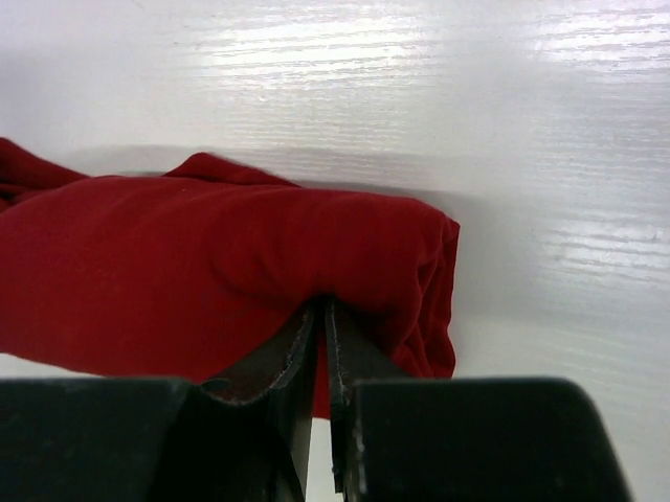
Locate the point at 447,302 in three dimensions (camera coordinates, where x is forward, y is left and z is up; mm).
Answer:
(160, -43, -19)

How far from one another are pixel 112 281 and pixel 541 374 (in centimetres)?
17.0

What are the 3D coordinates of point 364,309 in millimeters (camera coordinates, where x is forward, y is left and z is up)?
(132, -9, -18)

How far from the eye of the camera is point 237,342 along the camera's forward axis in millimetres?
144

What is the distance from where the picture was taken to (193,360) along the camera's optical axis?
0.483ft

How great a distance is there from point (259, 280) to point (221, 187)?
5.1cm

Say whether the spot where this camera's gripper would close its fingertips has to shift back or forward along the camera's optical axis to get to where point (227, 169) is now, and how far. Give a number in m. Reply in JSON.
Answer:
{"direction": "forward", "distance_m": 0.026}

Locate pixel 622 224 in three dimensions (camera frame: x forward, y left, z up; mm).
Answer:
(138, -96, 10)

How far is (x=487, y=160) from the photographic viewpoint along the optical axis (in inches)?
5.68

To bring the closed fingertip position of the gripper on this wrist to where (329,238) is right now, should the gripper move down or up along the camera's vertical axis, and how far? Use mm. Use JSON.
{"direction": "up", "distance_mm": 24}

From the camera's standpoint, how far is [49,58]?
7.25 inches

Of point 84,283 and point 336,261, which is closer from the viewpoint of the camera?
point 336,261

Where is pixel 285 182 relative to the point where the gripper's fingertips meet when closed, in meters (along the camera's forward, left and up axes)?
(0.021, 0.016, 0.049)

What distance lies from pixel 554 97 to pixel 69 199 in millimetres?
187

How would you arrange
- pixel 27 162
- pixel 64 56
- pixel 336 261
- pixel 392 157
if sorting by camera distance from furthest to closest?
pixel 27 162 > pixel 64 56 > pixel 392 157 > pixel 336 261

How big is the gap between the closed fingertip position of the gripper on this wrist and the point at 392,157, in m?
0.061

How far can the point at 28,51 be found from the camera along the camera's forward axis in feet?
0.612

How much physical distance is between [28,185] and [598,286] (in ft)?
0.859

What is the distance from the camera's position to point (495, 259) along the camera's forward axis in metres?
0.156

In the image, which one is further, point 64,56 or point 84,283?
point 64,56

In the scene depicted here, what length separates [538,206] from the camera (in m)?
0.144

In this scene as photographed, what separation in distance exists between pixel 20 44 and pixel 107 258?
11.8 cm

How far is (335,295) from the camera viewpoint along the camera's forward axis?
134 mm

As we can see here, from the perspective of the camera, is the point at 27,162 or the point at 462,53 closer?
the point at 462,53

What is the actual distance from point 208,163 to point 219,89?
3.1cm

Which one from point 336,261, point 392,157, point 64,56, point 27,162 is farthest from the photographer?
point 27,162

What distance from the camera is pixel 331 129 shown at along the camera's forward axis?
15.7 centimetres
